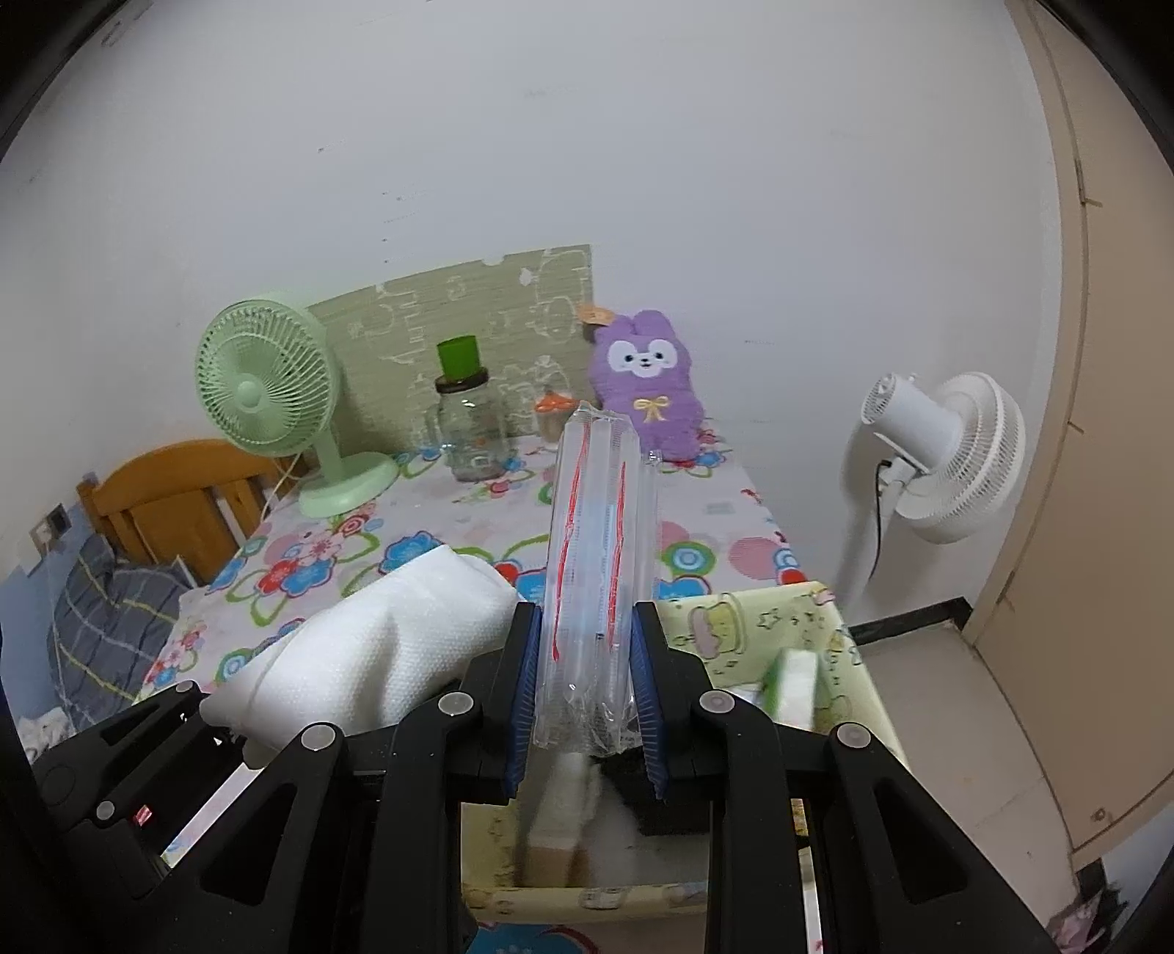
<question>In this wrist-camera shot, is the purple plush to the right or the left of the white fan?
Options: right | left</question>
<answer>left</answer>
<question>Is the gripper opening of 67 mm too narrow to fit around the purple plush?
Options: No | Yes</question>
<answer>Yes</answer>
